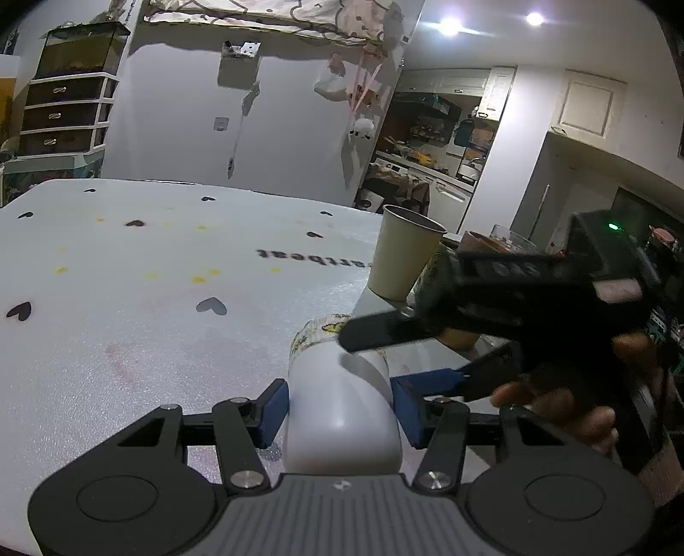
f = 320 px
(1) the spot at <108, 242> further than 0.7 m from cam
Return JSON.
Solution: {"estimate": false}
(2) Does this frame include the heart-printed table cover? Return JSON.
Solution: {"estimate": true}
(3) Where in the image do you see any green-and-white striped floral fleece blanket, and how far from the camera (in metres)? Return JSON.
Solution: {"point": null, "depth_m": null}
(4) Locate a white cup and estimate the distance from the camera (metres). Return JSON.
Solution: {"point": [342, 410], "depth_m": 0.118}
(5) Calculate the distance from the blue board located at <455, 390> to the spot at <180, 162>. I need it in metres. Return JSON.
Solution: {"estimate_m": null}
